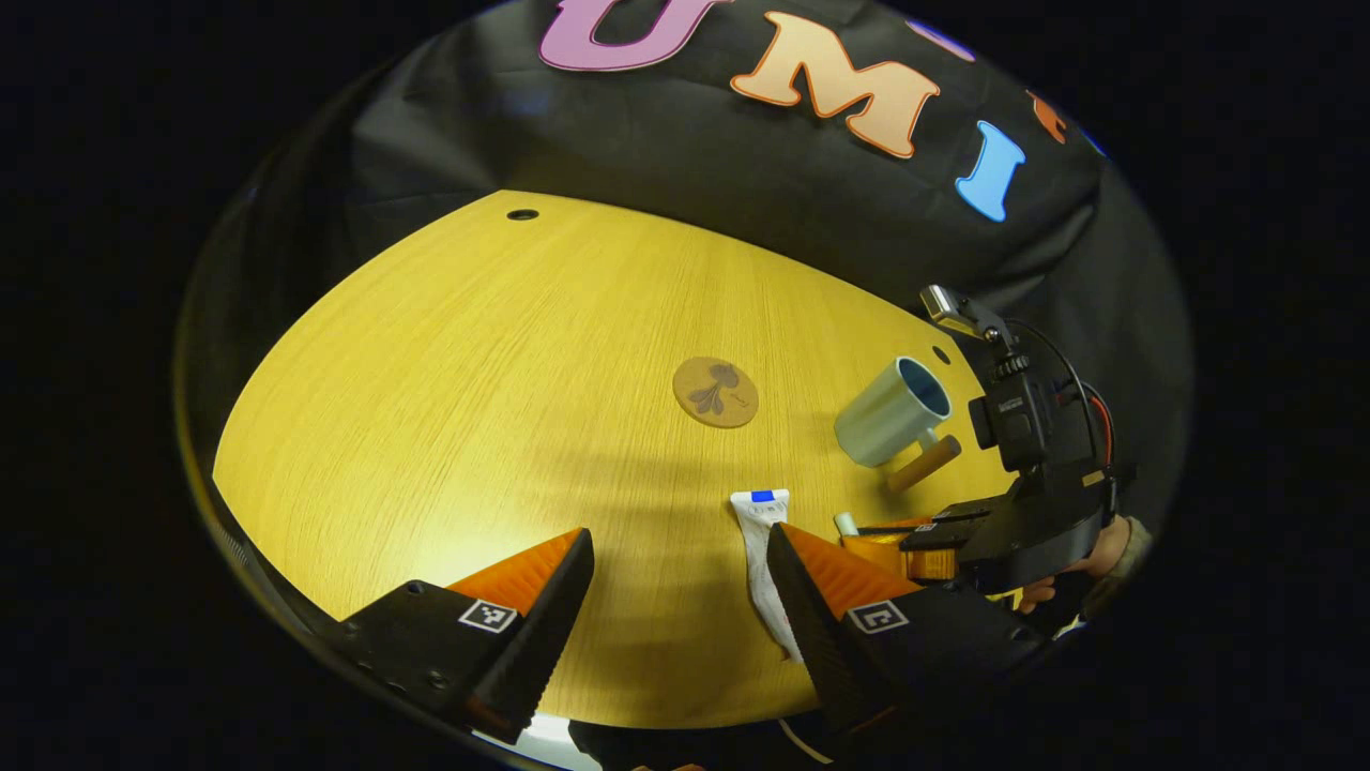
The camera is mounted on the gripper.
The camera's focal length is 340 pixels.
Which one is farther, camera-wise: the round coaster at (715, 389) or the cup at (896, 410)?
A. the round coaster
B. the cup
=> A
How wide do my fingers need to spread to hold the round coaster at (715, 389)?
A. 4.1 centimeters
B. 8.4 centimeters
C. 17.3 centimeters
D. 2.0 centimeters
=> B
